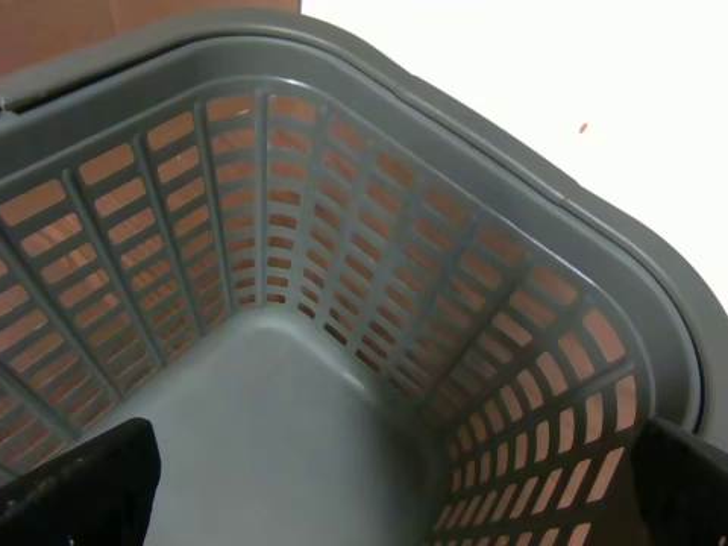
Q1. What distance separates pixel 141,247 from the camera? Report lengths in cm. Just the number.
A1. 39.7

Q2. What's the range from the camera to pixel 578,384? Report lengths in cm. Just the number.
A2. 22.2

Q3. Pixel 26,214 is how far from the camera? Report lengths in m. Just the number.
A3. 0.212

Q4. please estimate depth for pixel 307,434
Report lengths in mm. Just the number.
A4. 368

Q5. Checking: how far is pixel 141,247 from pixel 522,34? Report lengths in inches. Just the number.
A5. 14.9

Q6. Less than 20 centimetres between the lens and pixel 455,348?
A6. no

